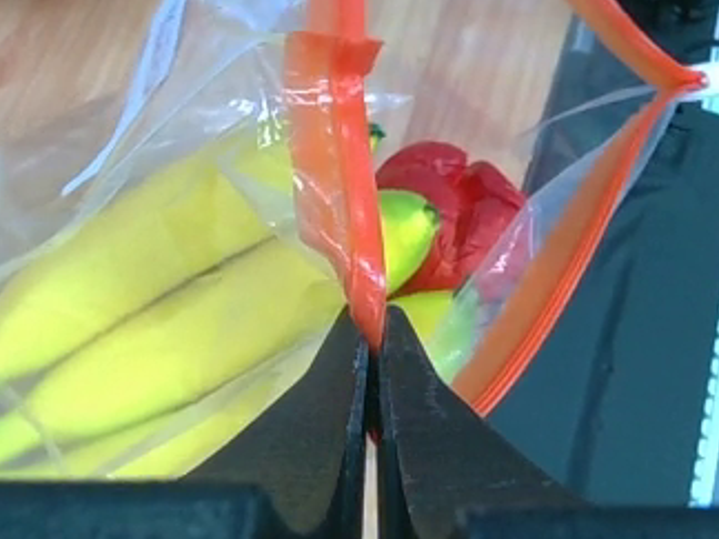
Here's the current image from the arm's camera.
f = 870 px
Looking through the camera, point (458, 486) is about 78 millimetres away.
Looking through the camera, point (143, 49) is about 420 millimetres away.
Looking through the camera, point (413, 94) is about 454 millimetres away.
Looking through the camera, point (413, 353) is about 121 millimetres away.
